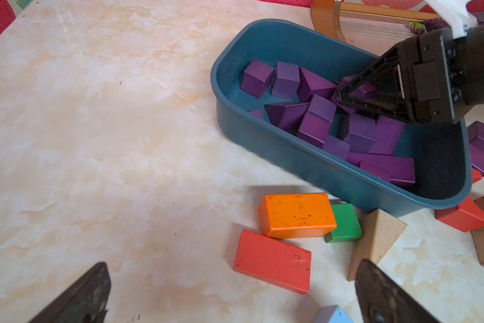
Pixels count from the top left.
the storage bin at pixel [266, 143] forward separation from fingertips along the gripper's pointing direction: 143 millimeters
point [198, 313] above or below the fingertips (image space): below
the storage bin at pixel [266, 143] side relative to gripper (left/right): right
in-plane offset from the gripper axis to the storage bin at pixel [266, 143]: 35 millimeters right and 26 millimeters down
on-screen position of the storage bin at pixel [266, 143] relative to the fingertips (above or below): above
